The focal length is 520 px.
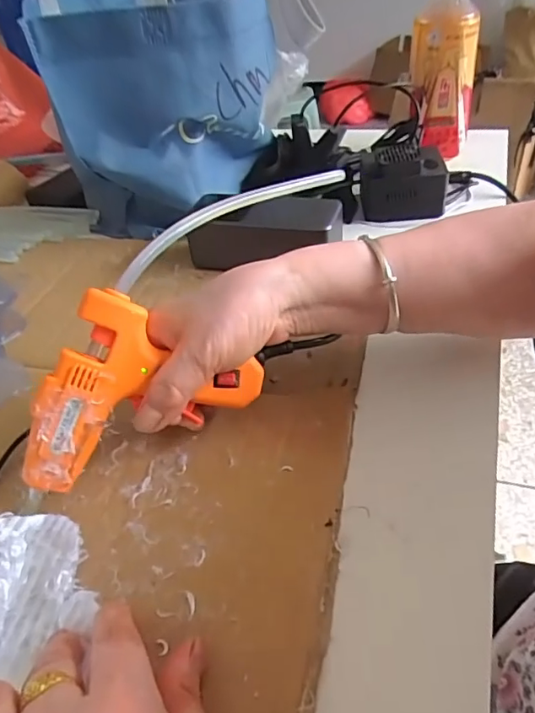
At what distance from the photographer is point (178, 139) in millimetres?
490

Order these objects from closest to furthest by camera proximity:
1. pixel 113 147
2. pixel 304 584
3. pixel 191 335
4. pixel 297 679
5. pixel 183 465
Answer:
1. pixel 297 679
2. pixel 304 584
3. pixel 191 335
4. pixel 183 465
5. pixel 113 147

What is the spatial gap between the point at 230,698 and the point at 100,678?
66 millimetres

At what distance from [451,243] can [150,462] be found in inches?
8.78

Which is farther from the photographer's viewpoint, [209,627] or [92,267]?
[92,267]

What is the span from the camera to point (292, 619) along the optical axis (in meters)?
0.24

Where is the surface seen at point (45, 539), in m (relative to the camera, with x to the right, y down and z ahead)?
(-0.119, 0.098, 0.281)

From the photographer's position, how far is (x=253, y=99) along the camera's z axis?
0.49m

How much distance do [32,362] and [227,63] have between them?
0.979 feet

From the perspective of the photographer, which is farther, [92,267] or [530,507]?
[530,507]

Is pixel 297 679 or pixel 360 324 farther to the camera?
pixel 360 324

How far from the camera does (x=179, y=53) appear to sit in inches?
16.80

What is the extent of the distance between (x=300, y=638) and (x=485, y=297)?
0.21 meters

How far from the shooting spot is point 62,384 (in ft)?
0.92

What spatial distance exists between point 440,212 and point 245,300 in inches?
12.25

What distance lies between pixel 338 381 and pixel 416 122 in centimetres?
38.2

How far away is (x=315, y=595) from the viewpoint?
25.1cm

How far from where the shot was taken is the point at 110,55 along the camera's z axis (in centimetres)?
42.1

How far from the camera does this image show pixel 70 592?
0.26 meters

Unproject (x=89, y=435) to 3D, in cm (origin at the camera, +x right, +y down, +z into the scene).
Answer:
(-9.7, 4.3, 28.6)

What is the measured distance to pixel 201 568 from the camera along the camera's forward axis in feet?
0.86

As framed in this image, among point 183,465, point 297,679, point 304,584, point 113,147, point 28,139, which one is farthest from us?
point 28,139

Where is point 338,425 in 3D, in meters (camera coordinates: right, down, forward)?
(0.045, 0.043, 0.327)
